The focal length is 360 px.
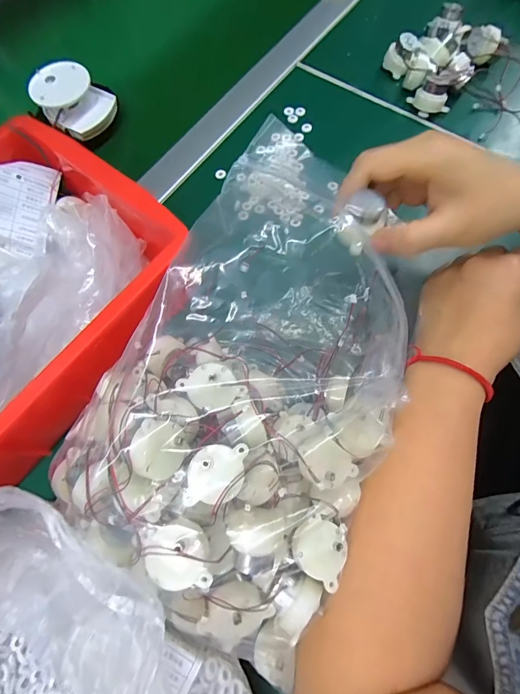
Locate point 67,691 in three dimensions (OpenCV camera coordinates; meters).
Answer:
(-0.111, 0.199, 0.206)

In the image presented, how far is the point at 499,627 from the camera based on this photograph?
187 millimetres

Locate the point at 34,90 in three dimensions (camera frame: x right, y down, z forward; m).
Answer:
(-0.234, -0.266, 0.372)

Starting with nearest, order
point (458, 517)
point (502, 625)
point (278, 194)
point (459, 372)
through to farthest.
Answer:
point (502, 625) → point (458, 517) → point (459, 372) → point (278, 194)

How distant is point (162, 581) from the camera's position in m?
0.18

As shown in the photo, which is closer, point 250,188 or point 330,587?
point 330,587

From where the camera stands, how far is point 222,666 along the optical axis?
0.720 feet

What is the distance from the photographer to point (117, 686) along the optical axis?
175 millimetres

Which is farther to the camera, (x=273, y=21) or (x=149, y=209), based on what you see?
(x=273, y=21)

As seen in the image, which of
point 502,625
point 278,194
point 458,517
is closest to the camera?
point 502,625

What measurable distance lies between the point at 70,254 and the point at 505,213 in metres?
0.32

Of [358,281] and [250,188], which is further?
[250,188]

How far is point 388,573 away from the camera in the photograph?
20.8 cm

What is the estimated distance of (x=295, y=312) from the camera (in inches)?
12.54

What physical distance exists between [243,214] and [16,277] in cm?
20.8

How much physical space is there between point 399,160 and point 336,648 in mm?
291

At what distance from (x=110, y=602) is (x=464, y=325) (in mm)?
277

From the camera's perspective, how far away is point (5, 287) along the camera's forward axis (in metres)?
0.28

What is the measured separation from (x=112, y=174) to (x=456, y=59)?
37.0cm

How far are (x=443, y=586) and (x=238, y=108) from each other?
1.597 ft

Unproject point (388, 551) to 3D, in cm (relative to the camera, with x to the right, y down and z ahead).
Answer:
(7.7, 12.3, 21.5)

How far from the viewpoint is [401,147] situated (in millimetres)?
227

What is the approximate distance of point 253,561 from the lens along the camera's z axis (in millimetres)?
192
